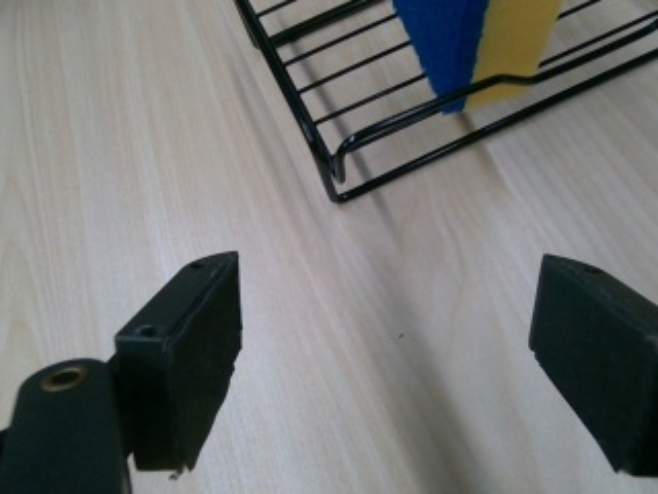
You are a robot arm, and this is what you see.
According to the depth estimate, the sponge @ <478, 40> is 13.3 centimeters from the camera.
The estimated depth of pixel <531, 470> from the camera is 14.5 centimeters.
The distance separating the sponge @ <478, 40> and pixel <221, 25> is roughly 17.8 centimeters.
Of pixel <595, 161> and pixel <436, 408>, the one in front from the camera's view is pixel <436, 408>.
